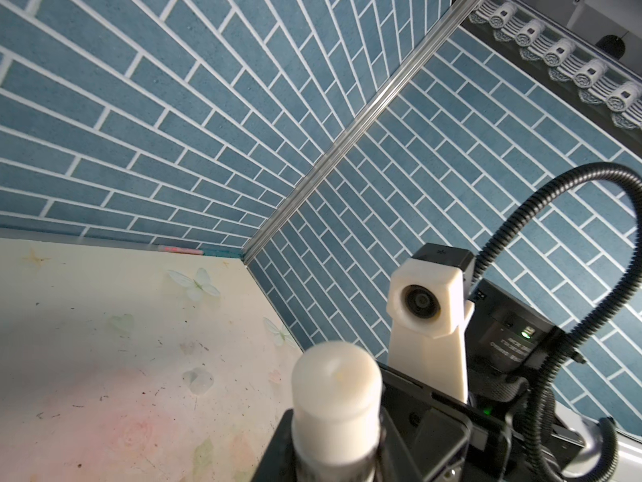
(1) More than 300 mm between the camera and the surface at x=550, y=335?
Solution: no
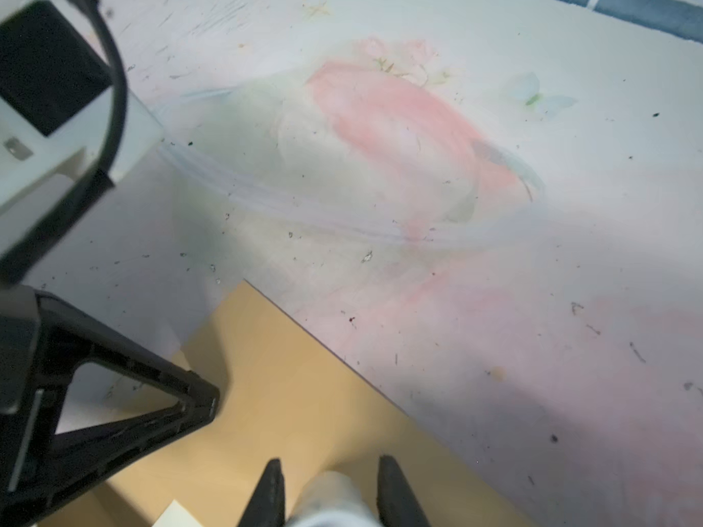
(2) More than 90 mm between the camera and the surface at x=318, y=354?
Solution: yes
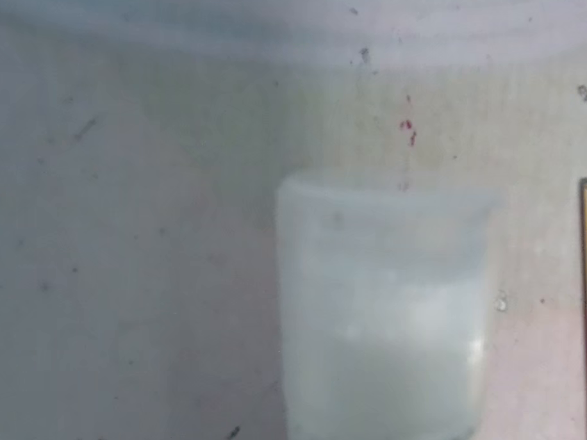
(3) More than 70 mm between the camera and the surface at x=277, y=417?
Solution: yes
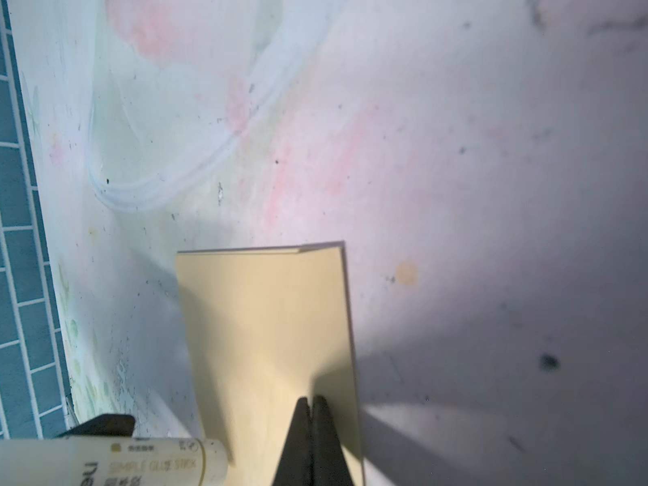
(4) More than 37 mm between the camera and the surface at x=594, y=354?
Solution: yes
